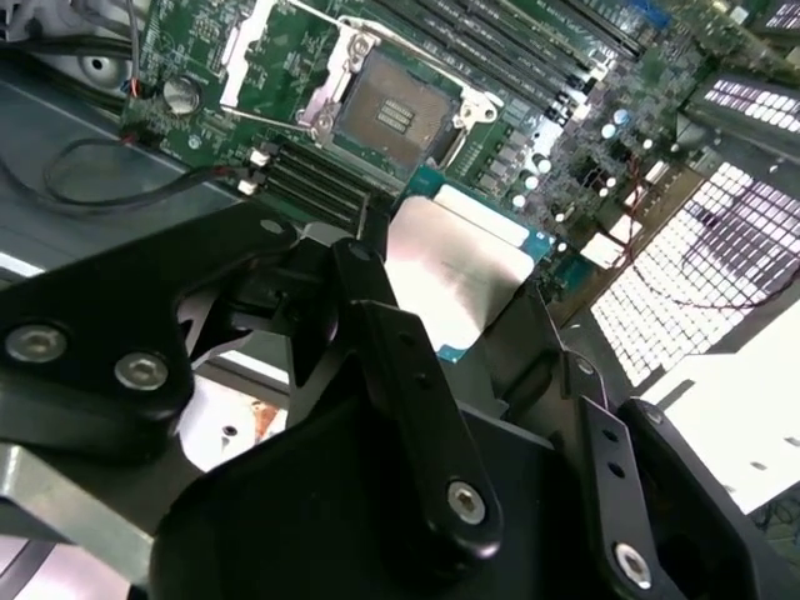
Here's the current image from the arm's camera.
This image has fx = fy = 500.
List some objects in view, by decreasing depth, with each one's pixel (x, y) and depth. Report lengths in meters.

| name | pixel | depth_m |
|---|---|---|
| black memory slot | [306, 196] | 0.314 |
| black cable | [630, 259] | 0.298 |
| black cable | [24, 61] | 0.288 |
| green motherboard | [544, 110] | 0.285 |
| black cable | [83, 45] | 0.283 |
| black memory slot | [546, 51] | 0.270 |
| black memory slot | [494, 43] | 0.269 |
| black memory slot | [440, 40] | 0.266 |
| metal mesh panel | [735, 241] | 0.234 |
| metal mesh panel | [779, 110] | 0.221 |
| black cable | [54, 200] | 0.219 |

